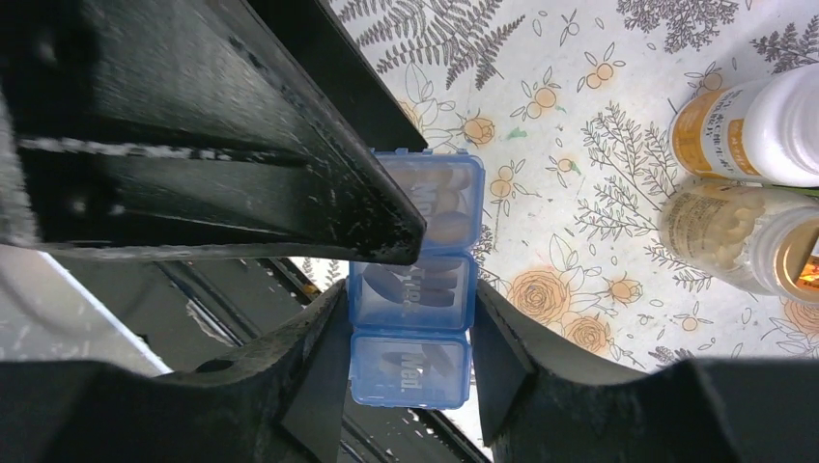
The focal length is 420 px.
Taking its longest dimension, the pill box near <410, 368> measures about 1.4 inches.
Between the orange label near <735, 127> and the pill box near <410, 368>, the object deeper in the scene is the orange label.
